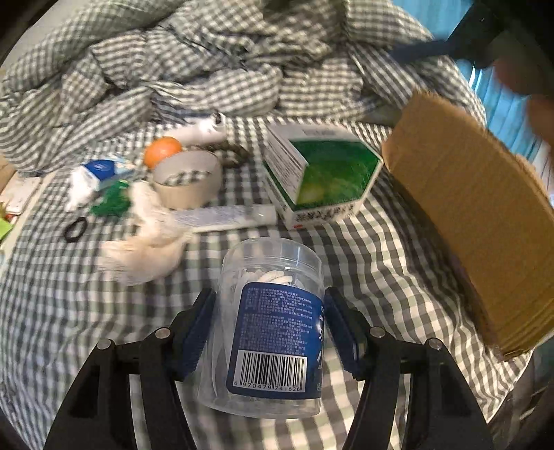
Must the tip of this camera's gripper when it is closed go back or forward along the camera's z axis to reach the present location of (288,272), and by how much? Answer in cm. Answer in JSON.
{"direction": "back", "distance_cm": 3.6}

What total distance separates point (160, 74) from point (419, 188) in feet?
1.533

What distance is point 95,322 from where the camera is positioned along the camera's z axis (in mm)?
133

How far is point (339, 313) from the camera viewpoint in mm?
85

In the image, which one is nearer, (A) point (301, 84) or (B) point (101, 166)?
(B) point (101, 166)

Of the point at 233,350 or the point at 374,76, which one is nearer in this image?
the point at 233,350

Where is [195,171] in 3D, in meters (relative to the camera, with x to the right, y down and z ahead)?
(-0.097, -0.086, 0.261)

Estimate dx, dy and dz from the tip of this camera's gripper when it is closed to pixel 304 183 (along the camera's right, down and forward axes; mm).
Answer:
(28, -76, 32)

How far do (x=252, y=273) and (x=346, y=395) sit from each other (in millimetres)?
117

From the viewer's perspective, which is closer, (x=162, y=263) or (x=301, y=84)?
(x=162, y=263)

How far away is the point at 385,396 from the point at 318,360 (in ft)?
0.131

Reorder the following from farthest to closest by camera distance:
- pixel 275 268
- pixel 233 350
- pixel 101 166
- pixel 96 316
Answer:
pixel 101 166, pixel 96 316, pixel 275 268, pixel 233 350

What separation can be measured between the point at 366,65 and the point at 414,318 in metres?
0.433

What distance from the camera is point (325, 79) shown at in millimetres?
328

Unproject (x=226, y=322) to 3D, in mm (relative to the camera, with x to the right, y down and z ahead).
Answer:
(-18, 36, 84)

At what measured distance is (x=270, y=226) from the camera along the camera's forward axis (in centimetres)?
20.7

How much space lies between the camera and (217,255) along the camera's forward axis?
182 millimetres

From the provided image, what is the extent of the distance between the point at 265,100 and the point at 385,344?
1.358 feet

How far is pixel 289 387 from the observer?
0.213ft

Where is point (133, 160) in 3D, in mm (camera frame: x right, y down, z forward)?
(-217, -122, 275)

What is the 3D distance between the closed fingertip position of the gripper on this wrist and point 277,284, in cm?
4.5

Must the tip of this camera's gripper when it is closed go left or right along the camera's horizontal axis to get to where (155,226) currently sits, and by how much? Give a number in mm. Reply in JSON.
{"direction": "left", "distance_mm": 85}

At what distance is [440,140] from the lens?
0.466ft

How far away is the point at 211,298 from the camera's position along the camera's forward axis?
0.097 metres

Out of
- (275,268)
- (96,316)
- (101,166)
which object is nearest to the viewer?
(275,268)

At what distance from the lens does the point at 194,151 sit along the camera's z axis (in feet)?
0.811

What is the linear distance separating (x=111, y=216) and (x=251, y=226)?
0.169m
